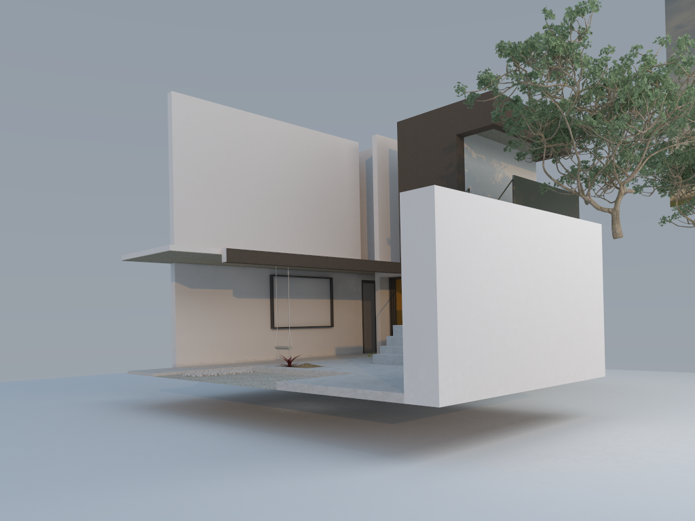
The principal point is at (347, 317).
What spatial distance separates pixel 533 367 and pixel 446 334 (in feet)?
6.24

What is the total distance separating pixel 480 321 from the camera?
6.91 m

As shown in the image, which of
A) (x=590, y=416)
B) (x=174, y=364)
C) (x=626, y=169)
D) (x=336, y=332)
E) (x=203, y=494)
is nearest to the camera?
(x=203, y=494)

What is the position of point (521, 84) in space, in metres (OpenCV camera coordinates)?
(3.07, -4.11, 10.57)

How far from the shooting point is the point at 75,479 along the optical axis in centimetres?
615

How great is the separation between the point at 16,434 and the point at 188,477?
4.26 metres

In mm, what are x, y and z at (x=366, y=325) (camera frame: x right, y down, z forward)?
(536, 226, 16599)

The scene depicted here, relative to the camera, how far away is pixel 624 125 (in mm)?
9752

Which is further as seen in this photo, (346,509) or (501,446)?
(501,446)

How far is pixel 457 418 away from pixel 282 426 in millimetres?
2761

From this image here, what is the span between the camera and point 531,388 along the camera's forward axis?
7674mm

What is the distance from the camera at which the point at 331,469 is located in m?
6.36

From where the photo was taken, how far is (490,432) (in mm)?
8268

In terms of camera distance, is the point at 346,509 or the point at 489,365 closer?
the point at 346,509

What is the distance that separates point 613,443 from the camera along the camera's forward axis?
24.2ft

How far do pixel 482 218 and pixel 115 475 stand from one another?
195 inches

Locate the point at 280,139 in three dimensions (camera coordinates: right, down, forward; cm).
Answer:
(-163, -432, 1457)

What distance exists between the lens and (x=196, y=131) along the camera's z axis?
13.0 m

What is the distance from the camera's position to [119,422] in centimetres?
983

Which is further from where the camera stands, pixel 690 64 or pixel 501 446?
pixel 690 64

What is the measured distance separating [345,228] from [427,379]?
10.1 metres

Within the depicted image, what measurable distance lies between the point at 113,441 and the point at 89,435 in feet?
2.41

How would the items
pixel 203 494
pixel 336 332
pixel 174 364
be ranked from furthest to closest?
pixel 336 332
pixel 174 364
pixel 203 494
